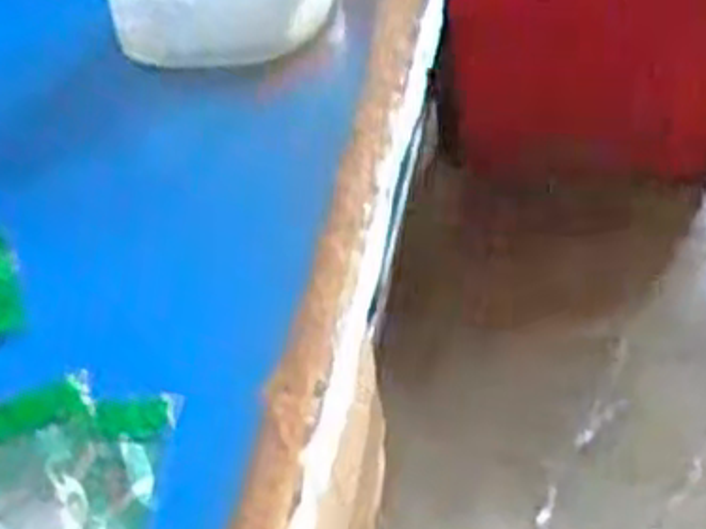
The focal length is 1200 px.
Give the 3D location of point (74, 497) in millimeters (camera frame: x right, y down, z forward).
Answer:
(-124, 104, 532)

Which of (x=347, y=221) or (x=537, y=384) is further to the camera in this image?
(x=537, y=384)

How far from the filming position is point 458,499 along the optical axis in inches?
56.91

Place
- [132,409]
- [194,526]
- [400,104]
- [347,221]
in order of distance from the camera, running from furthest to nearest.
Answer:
[400,104], [347,221], [132,409], [194,526]

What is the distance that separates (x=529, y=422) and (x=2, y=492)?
0.995 m

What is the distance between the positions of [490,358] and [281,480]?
912 mm

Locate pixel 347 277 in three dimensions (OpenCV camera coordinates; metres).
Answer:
(-0.003, 0.007, 0.676)

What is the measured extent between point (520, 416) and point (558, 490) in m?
0.098

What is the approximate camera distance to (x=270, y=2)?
89.5 cm

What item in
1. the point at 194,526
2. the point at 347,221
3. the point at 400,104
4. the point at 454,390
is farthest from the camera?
the point at 454,390

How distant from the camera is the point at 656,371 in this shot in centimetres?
144.7

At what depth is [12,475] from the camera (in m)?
0.543

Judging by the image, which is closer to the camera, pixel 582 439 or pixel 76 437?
pixel 76 437

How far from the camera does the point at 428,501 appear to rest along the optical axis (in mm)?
1437

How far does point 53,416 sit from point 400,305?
2.925 ft

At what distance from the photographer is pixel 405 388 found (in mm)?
1419

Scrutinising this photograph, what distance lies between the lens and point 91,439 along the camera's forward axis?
1.831 ft

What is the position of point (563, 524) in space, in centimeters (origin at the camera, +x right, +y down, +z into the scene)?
(25.0, 30.9, 146.1)

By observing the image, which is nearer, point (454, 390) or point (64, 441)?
point (64, 441)

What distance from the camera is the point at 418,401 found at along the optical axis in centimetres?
142.7

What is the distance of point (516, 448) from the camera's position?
4.788 ft

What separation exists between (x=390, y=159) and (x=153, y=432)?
0.291 metres

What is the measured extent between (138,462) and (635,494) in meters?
1.021
